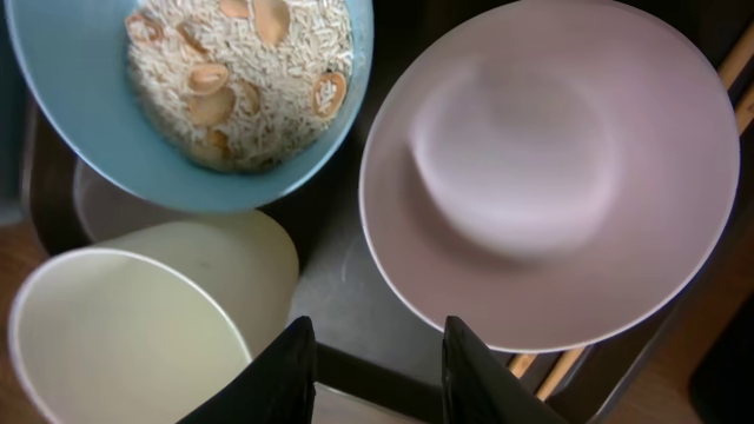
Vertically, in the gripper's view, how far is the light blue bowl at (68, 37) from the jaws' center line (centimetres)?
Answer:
7.1 cm up
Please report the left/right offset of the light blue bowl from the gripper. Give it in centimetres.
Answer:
11.3 cm left
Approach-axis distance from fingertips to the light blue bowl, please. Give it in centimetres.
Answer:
approx. 8.1 cm
